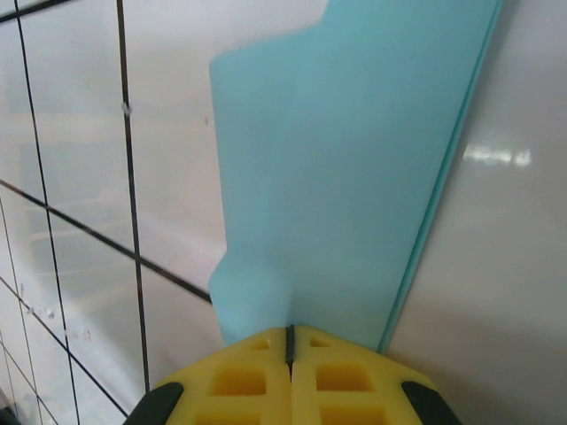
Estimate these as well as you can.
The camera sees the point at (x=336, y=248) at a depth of 8.2 cm.
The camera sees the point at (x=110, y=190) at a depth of 14.7 cm.
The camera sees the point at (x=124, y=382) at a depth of 17.9 cm.
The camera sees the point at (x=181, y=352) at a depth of 13.7 cm.
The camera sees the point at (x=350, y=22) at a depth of 6.9 cm.
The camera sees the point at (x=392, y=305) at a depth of 7.5 cm.
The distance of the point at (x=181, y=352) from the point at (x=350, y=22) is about 12.6 cm.
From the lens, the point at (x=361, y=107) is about 7.1 cm away.
